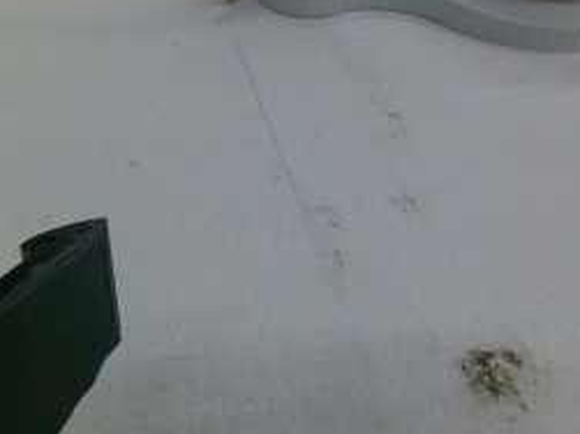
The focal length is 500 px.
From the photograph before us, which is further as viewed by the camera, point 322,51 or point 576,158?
point 322,51

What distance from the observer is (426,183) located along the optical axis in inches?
8.32

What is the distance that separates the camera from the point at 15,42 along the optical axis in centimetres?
25.5

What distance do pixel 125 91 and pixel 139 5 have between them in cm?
8.0

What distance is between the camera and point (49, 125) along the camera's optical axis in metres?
0.218

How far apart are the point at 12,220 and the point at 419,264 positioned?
150 millimetres

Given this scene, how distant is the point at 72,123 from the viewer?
0.719 ft

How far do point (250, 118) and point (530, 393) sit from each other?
0.512 feet

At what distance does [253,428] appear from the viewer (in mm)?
144

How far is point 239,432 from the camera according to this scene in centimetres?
14.3

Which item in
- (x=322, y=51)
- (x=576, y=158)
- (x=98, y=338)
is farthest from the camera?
(x=322, y=51)

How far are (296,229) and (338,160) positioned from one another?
4.3 cm

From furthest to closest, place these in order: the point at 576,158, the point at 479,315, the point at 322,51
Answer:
1. the point at 322,51
2. the point at 576,158
3. the point at 479,315

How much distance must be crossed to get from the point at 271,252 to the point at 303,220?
2.0cm

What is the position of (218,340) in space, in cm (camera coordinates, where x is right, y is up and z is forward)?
(-2.3, -3.9, 16.0)

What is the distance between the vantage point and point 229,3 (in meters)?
0.295

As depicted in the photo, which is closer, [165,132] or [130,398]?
[130,398]

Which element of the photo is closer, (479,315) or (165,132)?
(479,315)

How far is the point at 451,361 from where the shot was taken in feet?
0.528

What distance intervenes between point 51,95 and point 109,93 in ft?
0.082

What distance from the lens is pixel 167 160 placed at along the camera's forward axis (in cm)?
20.9

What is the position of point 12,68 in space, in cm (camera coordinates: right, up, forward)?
(-13.2, 7.1, 24.1)

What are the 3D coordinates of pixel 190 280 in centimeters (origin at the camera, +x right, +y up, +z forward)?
(-3.4, -2.2, 17.4)
